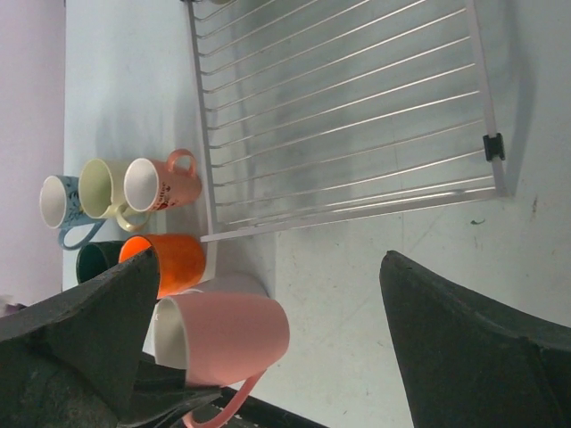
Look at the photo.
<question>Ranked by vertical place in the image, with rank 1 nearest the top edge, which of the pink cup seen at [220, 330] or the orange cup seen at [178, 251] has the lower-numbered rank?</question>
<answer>the orange cup</answer>
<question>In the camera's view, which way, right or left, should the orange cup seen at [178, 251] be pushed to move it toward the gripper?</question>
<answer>right</answer>
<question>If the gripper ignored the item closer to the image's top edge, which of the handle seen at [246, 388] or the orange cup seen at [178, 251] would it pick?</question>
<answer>the handle</answer>
